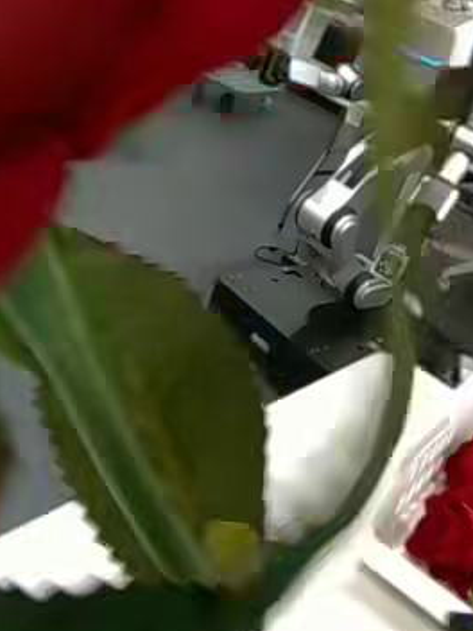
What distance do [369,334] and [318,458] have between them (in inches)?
64.82

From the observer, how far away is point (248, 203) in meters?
3.730

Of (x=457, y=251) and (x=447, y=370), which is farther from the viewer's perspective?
(x=457, y=251)

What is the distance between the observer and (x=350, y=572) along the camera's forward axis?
2.120 ft

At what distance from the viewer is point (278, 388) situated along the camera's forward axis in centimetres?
228.3

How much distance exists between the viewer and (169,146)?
416.5cm

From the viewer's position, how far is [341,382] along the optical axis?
936 mm

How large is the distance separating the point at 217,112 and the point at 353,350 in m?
3.436

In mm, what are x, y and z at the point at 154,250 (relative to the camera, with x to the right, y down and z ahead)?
(-332, -273, 2941)

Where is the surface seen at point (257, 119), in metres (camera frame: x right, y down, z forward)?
(0.162, -1.533, 5.424)

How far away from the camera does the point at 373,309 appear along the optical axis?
2.541 metres

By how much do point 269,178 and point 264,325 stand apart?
212.9 centimetres

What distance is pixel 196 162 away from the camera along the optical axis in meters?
4.057

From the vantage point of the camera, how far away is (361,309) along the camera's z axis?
2463 mm

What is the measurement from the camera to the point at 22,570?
1.830 feet

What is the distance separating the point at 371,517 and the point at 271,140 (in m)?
4.571

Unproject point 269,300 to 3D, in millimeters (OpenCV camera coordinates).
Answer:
(115, -54, 2387)

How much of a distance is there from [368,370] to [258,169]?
11.312 ft

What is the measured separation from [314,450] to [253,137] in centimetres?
436.2
